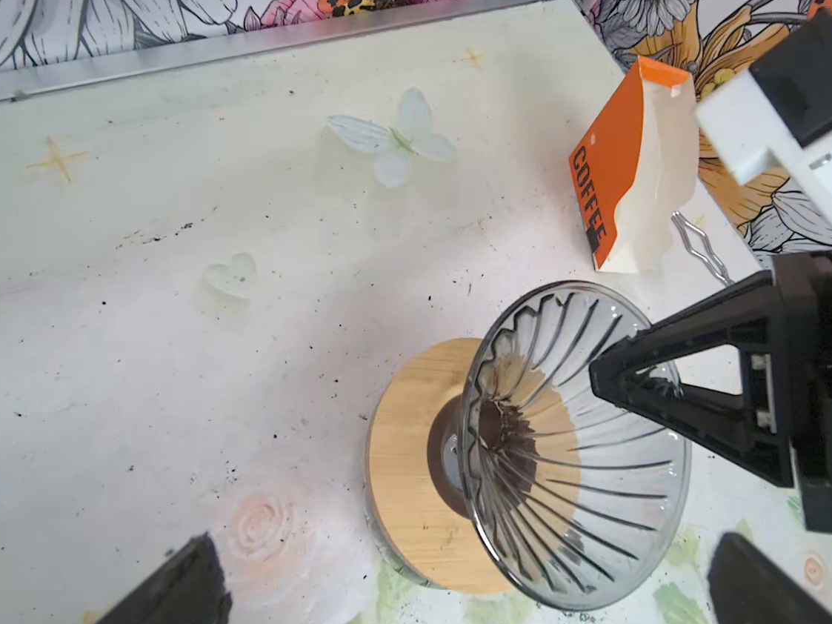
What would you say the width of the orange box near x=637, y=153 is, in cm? 11.7 cm
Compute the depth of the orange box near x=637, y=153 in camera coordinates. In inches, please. 16.6 in
